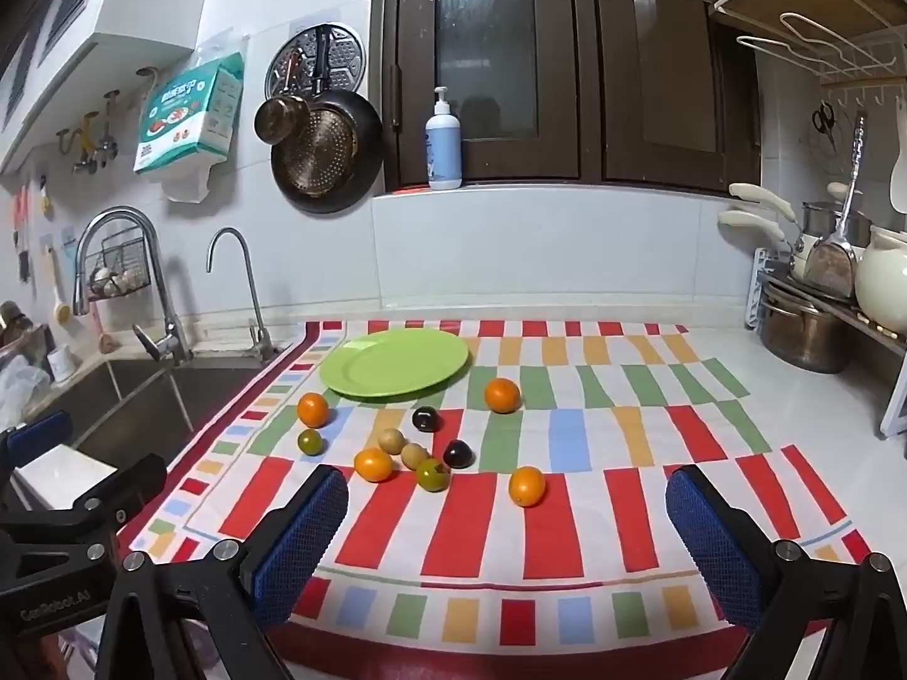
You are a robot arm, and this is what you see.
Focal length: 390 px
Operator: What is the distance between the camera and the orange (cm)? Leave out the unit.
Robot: 30.3
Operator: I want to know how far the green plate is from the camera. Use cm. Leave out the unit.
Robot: 55.1
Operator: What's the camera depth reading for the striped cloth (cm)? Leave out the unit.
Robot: 29.0
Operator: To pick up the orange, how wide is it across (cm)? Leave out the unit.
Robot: 3.2
